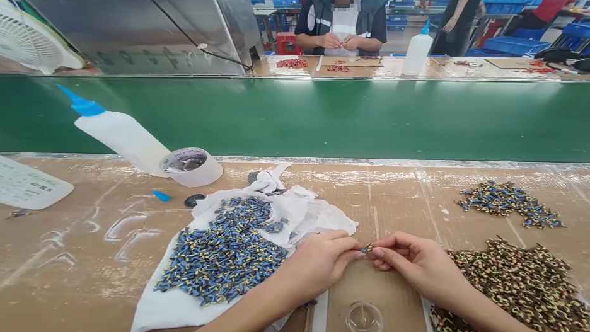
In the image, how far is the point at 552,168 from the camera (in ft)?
1.085

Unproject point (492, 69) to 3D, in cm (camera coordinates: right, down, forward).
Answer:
(86.8, -57.1, 78.8)

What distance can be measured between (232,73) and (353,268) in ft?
3.335

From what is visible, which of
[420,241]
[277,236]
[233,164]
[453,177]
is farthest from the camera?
[233,164]

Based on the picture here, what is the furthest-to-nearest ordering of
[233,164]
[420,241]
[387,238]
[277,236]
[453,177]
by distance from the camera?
[233,164] → [453,177] → [277,236] → [387,238] → [420,241]

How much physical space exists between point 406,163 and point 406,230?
0.199 m

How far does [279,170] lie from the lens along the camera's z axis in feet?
1.406

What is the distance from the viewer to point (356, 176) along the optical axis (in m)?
0.385

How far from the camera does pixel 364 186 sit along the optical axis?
0.362m

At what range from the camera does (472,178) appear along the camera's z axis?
0.338m

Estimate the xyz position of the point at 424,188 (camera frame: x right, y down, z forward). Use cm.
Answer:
(24.3, 5.5, 33.5)

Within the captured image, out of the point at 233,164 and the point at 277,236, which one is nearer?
the point at 277,236

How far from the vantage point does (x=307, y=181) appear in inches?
15.47

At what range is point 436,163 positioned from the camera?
38.6cm

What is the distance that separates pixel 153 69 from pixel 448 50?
2.584 meters

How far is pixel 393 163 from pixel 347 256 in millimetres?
278

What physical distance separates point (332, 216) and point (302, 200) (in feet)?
0.197

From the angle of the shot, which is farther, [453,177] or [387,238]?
[453,177]

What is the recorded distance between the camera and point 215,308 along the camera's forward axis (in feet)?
0.793

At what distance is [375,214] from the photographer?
311 mm

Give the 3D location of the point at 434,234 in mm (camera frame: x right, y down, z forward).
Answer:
(215, 141, 264)

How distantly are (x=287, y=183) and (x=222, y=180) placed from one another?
132mm
